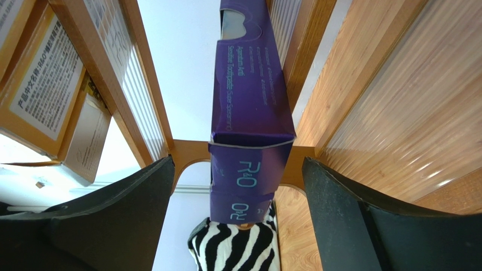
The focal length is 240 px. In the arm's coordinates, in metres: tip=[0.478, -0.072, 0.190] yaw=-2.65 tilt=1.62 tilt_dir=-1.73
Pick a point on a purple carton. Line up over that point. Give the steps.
Purple carton: pixel (249, 96)
Going straight down, the gripper lands at: (237, 162)
Error right in the picture: about 0.043 m
Error up in the picture: about -0.017 m (measured parallel to the ground, though from here the point appears above the landing spot)
Picture right, in the arm's axes = (cos(yaw), sin(yaw)) = (cos(-2.65), sin(-2.65)) = (-0.882, -0.472)
Picture up, in the arm's axes = (-sin(yaw), cos(yaw)) = (0.472, -0.882)
Move = error right * picture right + error up * picture up = 0.043 * (-0.882, -0.472) + (-0.017) * (0.472, -0.882) = (-0.046, -0.005) m
New position = tip + move = (0.478, -0.072) + (-0.046, -0.005) = (0.432, -0.077) m
Distance to move = sqrt((-0.046)^2 + (-0.005)^2) = 0.046 m
Lined up already (within 0.02 m)? 0.046 >= 0.02, so no
